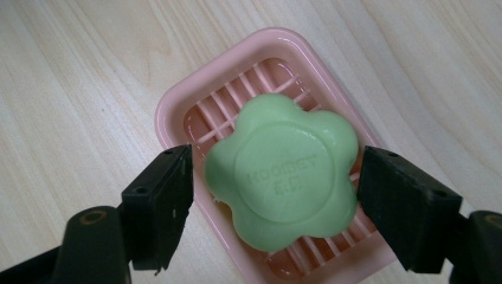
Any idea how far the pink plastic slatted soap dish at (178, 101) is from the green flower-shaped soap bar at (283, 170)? Around 2.4in.
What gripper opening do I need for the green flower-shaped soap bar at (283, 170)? I'd estimate 2.2in.
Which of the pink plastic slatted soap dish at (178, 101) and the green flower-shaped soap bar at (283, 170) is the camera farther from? Looks like the pink plastic slatted soap dish.
